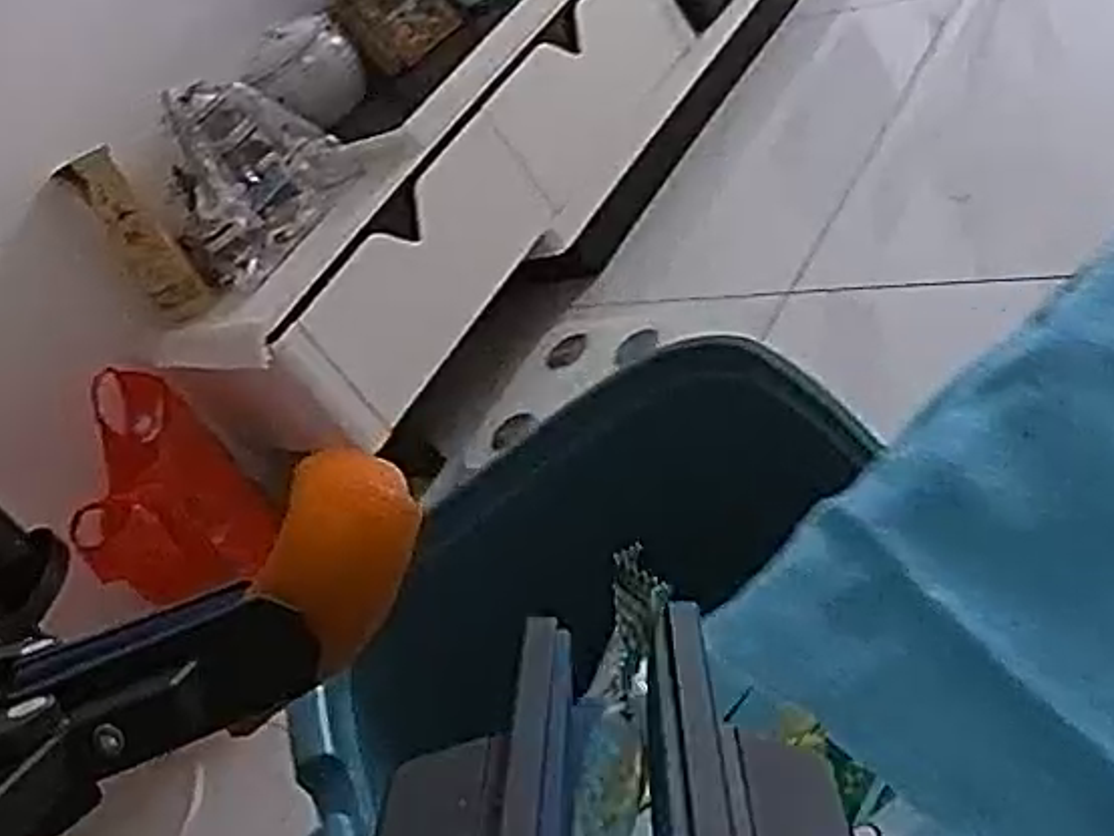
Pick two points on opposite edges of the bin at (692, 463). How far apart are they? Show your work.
Actual size ≈ 20.1 cm
Edge pixels: (293, 746), (816, 385)
Size in pixels = √((816 − 293)² + (746 − 385)²) = 635 px
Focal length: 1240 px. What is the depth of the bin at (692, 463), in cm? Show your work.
Depth = focal length × actual size ÷ size in pixels = 1240 × 20.1 ÷ 635 = 39.3 cm
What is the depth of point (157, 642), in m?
0.193
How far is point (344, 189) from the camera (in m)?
1.651
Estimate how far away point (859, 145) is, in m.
1.731
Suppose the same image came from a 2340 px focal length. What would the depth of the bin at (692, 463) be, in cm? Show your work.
Depth = focal length × actual size ÷ size in pixels = 2340 × 20.1 ÷ 635 = 74.1 cm
